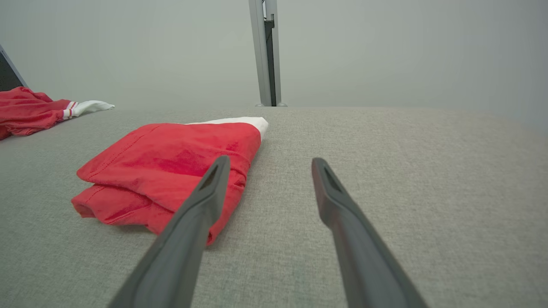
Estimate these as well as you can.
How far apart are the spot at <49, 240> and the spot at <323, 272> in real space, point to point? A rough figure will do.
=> Around 25 centimeters, point to point.
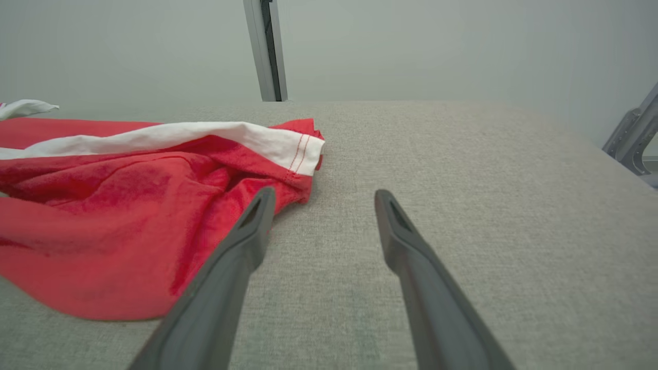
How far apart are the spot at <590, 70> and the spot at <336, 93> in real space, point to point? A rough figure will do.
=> Around 64 centimeters, point to point.
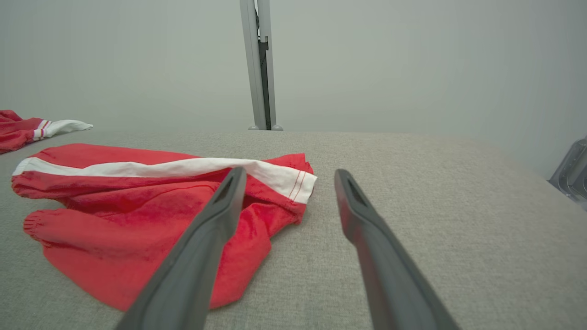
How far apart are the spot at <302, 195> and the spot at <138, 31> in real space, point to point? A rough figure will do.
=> Around 71 centimeters, point to point.
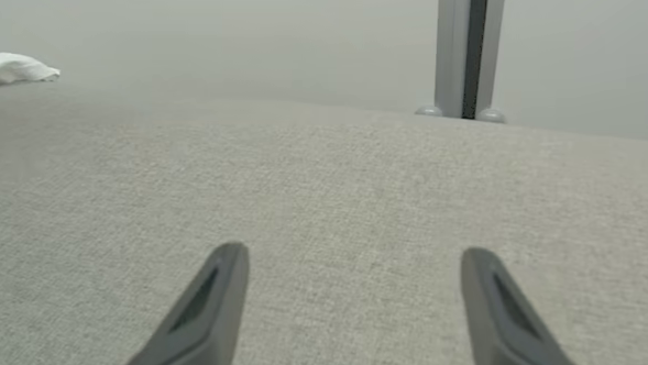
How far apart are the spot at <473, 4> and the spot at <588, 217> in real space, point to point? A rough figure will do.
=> Around 43 centimeters, point to point.
